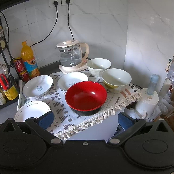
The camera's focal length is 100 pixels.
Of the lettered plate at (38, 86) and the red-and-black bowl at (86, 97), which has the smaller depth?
the red-and-black bowl
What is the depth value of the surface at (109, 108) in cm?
44.3 cm
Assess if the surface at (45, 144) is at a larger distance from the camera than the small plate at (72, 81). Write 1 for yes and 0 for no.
0
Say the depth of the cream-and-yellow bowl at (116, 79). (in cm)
56.1 cm
